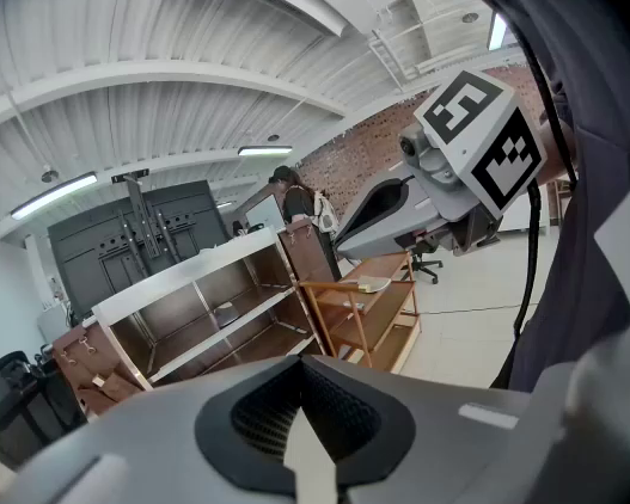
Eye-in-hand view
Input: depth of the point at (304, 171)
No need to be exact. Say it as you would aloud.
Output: four hundred twenty-five centimetres
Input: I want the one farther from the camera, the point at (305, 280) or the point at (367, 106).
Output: the point at (367, 106)
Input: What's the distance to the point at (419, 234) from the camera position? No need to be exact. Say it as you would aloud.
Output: fifteen centimetres
